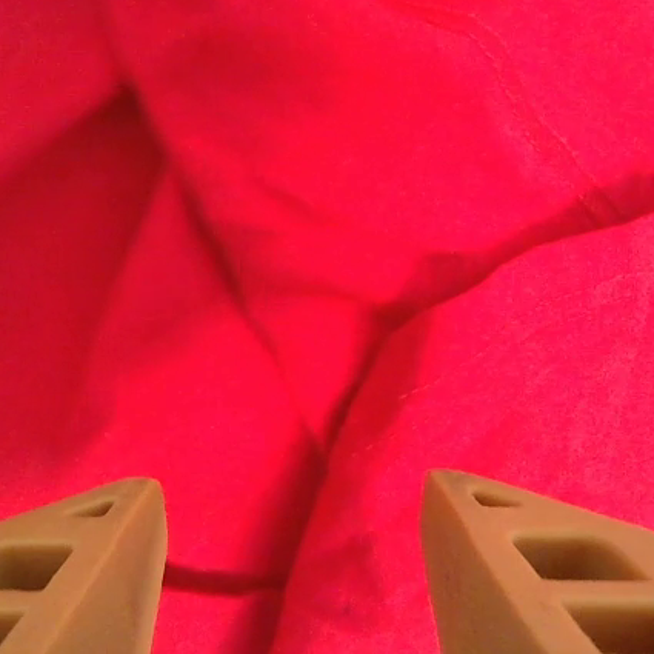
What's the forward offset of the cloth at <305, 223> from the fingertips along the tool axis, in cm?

approx. 5.3 centimeters

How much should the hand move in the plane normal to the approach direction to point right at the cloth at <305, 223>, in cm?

right 0.4 centimeters; up 2.6 centimeters

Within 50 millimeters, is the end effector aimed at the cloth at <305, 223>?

yes

